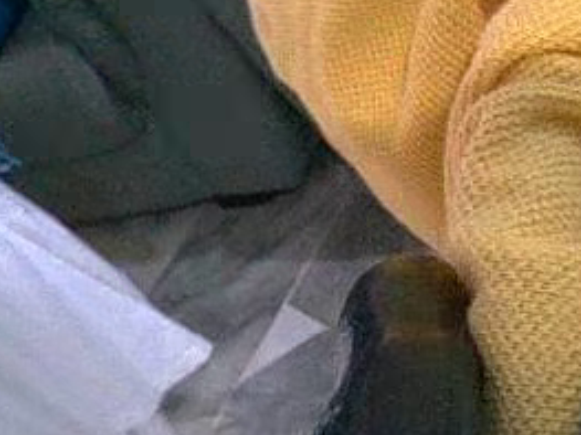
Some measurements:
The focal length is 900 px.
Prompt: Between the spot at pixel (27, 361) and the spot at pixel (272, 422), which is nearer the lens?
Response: the spot at pixel (27, 361)

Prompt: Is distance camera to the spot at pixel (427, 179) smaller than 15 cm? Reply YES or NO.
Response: YES

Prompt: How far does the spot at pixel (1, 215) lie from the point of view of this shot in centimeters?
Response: approx. 75.4 cm

